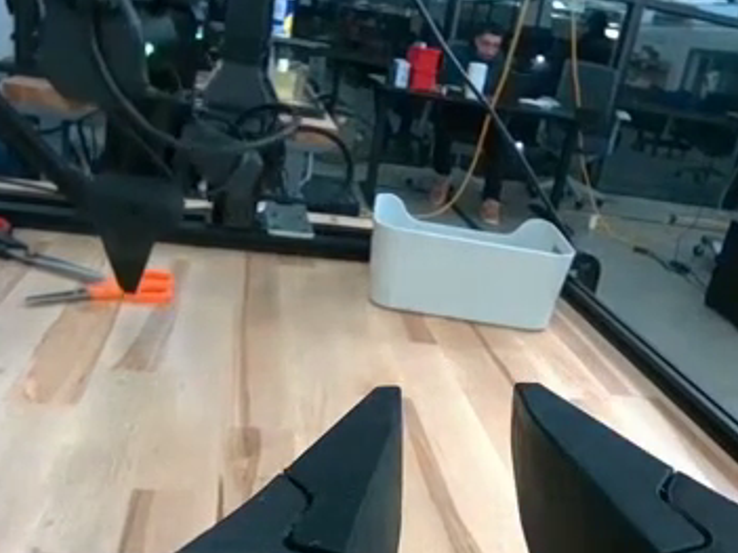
1. Report the depth value at the surface at (511, 43). Use cm. No need to be exact.
about 442 centimetres
2. Estimate the depth separation of the surface at (440, 343) relative to the surface at (434, 533). Use cm. No need to be exact.
about 24 centimetres
3. What's the depth of the surface at (116, 202) in this frame? Use cm. No need to be exact.
about 44 centimetres
4. i need the depth for the surface at (446, 209)
Use cm. No need to be exact.
about 489 centimetres
5. Depth of the surface at (179, 326) from the viewer? Use cm. No need to be exact.
about 55 centimetres
